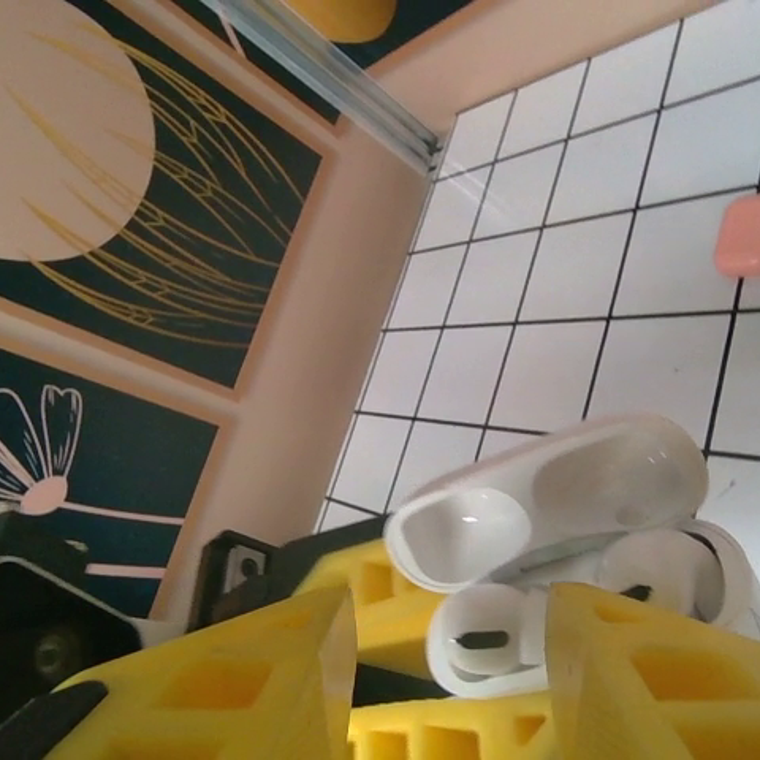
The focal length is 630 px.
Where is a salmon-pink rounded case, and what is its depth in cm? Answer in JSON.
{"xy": [754, 233], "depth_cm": 41.4}
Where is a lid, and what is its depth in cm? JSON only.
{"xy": [564, 483], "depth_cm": 10.7}
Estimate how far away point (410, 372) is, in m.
0.66
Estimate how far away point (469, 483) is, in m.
0.11
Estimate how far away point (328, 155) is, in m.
0.77
